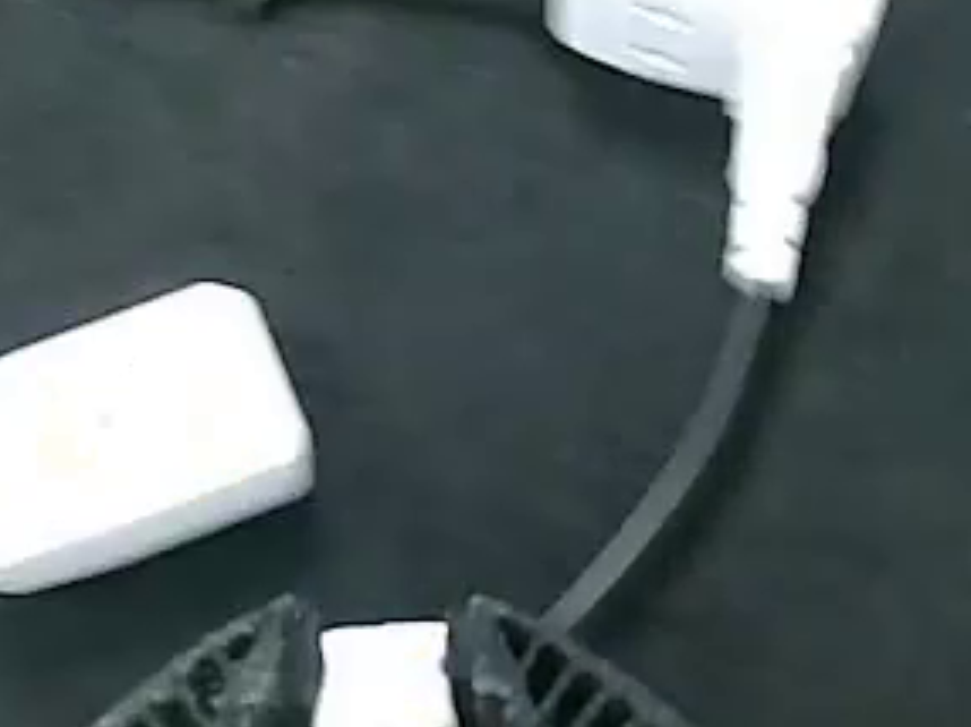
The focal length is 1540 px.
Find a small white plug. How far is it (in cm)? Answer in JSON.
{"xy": [140, 433], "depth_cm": 21.5}
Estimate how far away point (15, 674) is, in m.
0.222
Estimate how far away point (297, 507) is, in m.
0.232
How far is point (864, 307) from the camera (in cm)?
24.7
